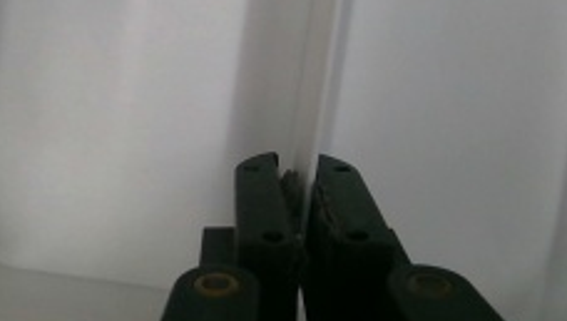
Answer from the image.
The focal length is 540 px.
Query: How far off is the point at (225, 18) from whoever took this picture? Roughly is fine.
Result: About 112 millimeters.
Query: what's the real distance the point at (125, 247) to the point at (110, 36)
Roughly is fine.
Result: About 44 millimeters.
Query: Find the distance between the point at (80, 83) and the camera. Roughly is fine.
Result: About 108 millimeters.
Query: Depth of the point at (110, 36) from the viewer? Roughly is fine.
Result: About 108 millimeters.
Query: Need depth of the point at (125, 247) from the camera. Roughly is fine.
Result: About 93 millimeters.
Query: The point at (155, 262) from the point at (157, 38), distance? Roughly is fine.
Result: About 46 millimeters.
Query: How far apart, point to point, are the point at (225, 18) and the point at (182, 158)? Roughly is fine.
Result: About 34 millimeters.
